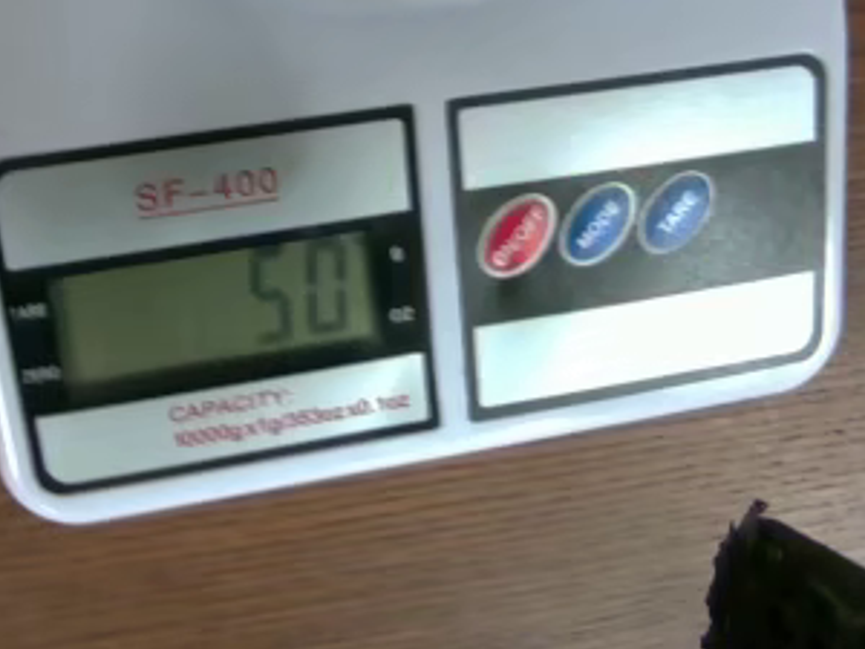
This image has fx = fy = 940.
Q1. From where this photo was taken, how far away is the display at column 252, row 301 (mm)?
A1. about 154 mm

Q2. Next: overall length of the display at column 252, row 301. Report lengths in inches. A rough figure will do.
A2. about 2 in

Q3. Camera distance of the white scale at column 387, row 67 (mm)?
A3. about 149 mm

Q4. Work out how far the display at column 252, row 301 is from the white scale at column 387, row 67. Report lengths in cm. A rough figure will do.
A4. about 4 cm

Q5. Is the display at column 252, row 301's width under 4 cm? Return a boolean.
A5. true

